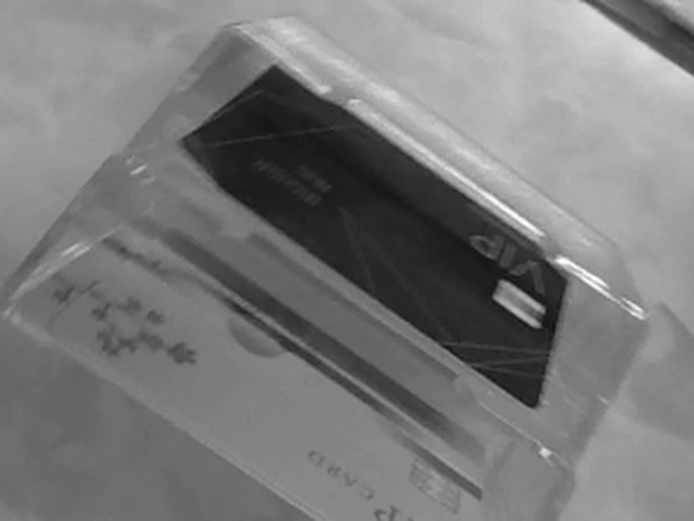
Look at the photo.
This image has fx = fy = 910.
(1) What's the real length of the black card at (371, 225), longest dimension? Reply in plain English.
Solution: About 0.083m.
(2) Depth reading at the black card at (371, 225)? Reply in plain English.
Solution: It's about 0.186m away.
